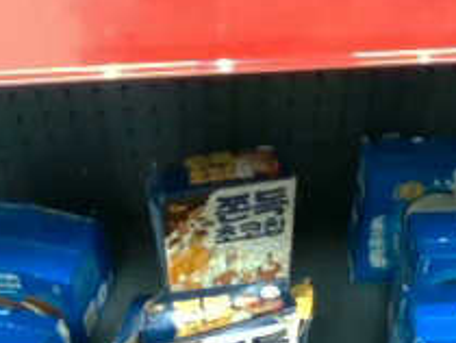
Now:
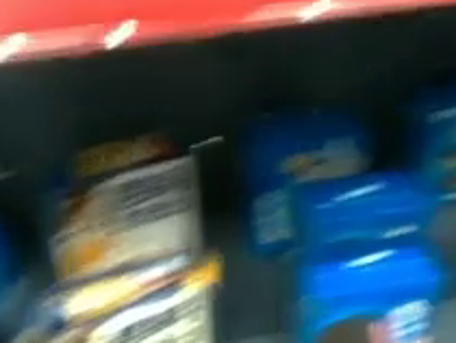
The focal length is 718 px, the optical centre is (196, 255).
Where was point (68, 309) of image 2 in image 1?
[162, 323]
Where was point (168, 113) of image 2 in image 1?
[277, 126]
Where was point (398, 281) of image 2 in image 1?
out of view
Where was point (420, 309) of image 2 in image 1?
out of view
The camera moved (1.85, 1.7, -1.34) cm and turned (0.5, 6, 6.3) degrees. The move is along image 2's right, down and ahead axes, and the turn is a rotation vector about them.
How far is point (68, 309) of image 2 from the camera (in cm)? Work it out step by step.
Same point in image 1: (162, 323)
Lens distortion: small
Corrected for the turn = (162, 323) rotated by (-0.5, -6, -6.3) degrees = (94, 338)
Shift in y = 338 − 309 = 29 px
Pixels from centre = 338 − 255 = 83 px
Depth = (focal length × move down − pixels from centre × move ahead) / shift = (718 × 1.7 − 83 × (-1.34)) / 29 = (1220.6 − (-111.22)) / 29 = 1331.82 / 29 = 45.9 cm
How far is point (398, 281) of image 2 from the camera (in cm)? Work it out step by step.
Same point in image 1: out of view, so can't triangulate
Depth by eye ≈ 48.8 cm
